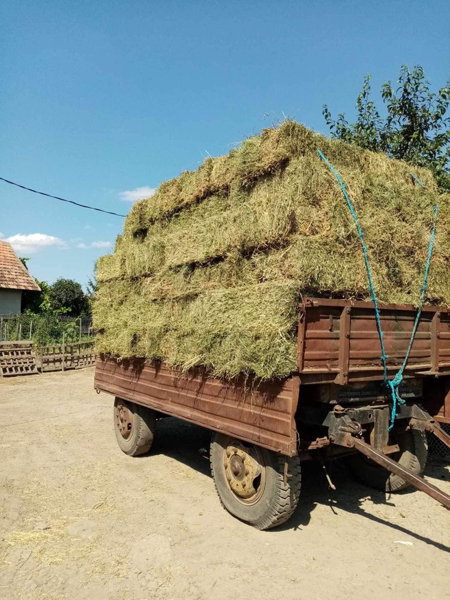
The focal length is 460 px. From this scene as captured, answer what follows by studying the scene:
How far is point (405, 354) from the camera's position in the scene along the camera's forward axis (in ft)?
15.0

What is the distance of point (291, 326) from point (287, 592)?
194cm

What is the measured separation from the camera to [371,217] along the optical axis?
454cm

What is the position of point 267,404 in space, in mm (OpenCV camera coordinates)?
(363, 898, 3982)

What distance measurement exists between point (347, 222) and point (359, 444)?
6.50 ft

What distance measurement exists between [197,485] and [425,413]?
2.80 m

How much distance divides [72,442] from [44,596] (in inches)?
180

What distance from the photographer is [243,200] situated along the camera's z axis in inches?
194

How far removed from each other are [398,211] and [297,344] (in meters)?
2.11

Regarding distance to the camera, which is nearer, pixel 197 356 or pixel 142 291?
pixel 197 356

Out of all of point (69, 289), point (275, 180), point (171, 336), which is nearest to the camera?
point (275, 180)

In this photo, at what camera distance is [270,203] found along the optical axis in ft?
14.1

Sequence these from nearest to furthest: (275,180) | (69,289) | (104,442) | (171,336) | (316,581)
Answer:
(316,581) < (275,180) < (171,336) < (104,442) < (69,289)

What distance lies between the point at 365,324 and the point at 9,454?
18.3 ft

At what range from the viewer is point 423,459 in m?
5.29

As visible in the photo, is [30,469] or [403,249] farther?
[30,469]

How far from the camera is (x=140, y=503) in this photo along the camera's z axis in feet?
16.6

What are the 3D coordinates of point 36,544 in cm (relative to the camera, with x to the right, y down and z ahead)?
(-165, 214, 407)

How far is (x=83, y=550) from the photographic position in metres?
3.96

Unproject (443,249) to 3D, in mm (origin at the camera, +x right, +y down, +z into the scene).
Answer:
(2431, -558, 5172)

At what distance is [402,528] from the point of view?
175 inches

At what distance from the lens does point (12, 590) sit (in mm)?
3355

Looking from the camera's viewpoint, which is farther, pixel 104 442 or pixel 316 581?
pixel 104 442
